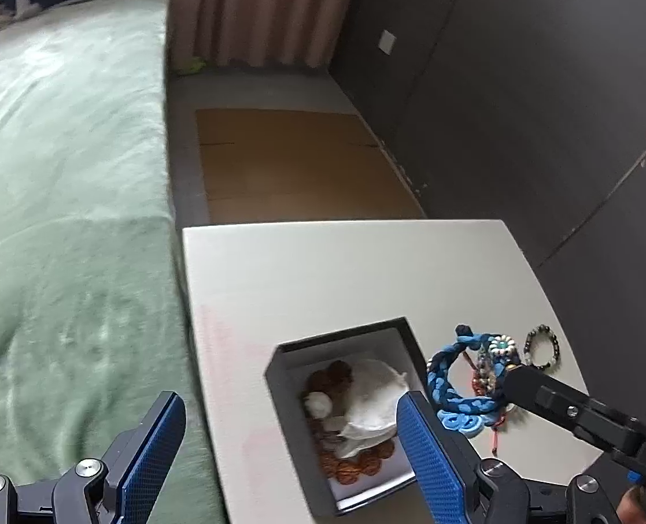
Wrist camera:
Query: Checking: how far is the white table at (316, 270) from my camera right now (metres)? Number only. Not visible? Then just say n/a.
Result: 0.337
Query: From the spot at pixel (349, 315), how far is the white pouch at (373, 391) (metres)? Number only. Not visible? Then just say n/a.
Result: 0.090
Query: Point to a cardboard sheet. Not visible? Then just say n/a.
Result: (303, 160)
